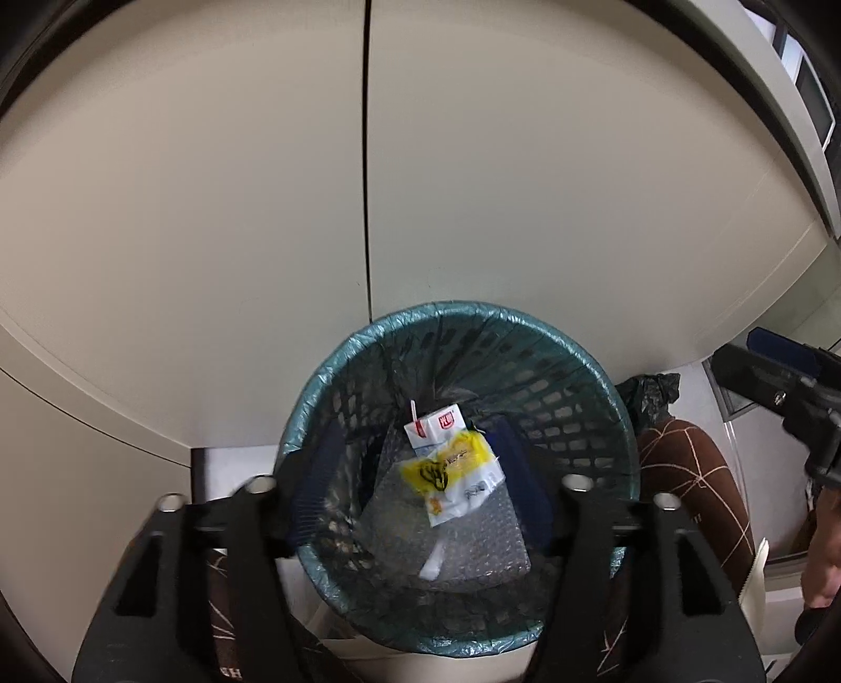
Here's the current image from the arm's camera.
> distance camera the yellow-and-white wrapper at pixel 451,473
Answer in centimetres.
33.2
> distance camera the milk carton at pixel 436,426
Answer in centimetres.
36.8
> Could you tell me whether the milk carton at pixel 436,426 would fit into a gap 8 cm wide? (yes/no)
Yes.
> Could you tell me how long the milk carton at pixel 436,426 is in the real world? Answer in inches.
2.8
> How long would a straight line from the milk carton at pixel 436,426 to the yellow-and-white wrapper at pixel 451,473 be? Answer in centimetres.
6.0
